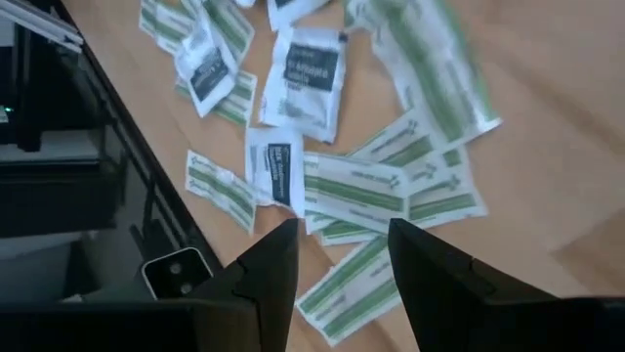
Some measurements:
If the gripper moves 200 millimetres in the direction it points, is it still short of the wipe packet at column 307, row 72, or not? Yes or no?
No
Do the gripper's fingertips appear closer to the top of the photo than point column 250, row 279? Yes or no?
Yes
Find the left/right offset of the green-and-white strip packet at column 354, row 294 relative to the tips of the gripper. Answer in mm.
11 to the right
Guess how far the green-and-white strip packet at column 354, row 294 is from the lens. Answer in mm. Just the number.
174
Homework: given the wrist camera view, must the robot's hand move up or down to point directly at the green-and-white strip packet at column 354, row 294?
down
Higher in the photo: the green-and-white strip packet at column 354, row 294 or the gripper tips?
The gripper tips
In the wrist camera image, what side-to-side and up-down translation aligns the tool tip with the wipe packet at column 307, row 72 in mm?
16 to the left, 48 up
